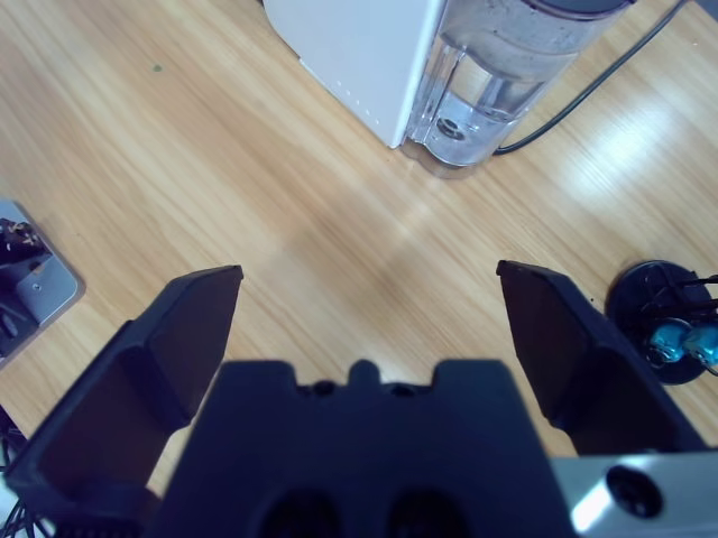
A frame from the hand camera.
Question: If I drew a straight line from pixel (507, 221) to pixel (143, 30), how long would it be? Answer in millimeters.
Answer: 385 millimetres

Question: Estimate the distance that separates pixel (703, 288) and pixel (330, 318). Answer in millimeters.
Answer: 341 millimetres

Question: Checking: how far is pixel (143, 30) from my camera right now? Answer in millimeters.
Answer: 306 millimetres

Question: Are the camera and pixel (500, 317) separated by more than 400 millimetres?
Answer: no

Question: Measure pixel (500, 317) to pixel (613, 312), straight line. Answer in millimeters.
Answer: 101 millimetres

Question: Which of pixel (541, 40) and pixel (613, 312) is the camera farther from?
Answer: pixel (613, 312)

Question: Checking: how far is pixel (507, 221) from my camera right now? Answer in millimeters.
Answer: 303 millimetres

